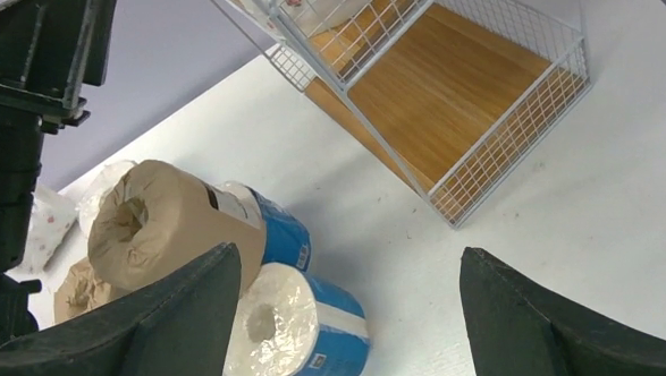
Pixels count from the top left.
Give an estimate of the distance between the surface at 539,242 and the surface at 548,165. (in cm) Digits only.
7.8
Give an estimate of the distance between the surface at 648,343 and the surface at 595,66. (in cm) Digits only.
48.0
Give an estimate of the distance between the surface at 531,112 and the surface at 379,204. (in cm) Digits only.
18.5
